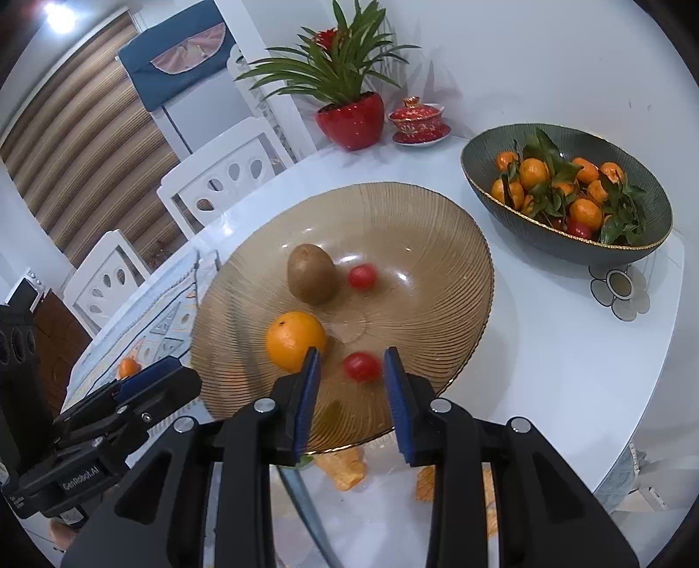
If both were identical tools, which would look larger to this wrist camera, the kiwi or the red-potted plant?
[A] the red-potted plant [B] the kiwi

[B] the kiwi

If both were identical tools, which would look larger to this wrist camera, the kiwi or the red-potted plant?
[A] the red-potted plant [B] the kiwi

[B] the kiwi

